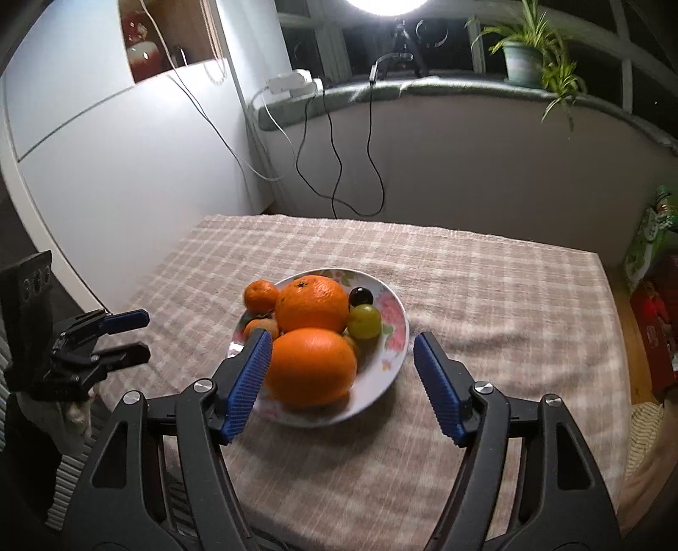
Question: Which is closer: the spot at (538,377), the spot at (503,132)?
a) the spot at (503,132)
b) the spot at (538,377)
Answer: b)

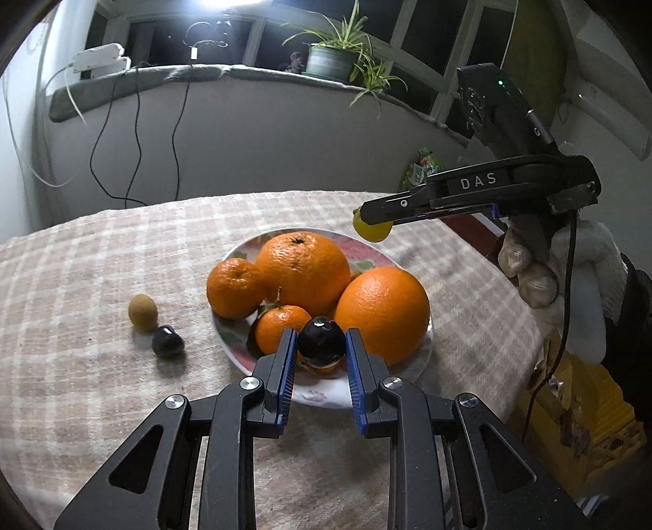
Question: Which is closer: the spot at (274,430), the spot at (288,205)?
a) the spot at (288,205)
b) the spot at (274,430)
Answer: b)

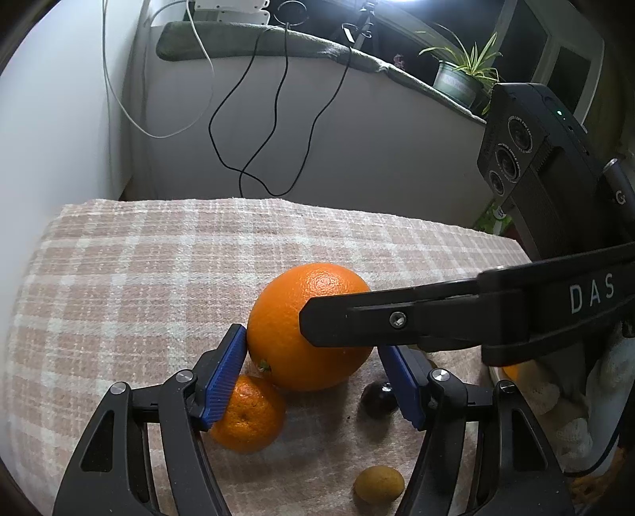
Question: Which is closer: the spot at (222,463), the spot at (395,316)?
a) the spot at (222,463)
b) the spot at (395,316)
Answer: b)

